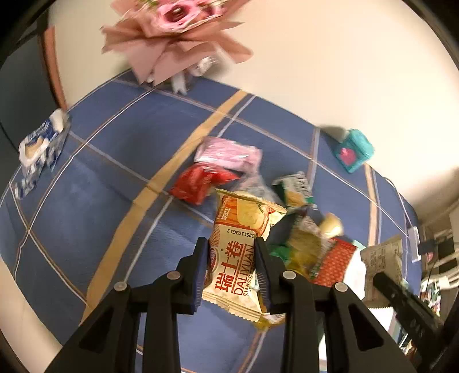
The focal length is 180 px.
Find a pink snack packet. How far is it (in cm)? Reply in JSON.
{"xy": [225, 153], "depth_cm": 26.8}
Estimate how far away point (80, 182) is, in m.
0.22
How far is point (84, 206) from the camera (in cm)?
20.9
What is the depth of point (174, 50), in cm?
24.5
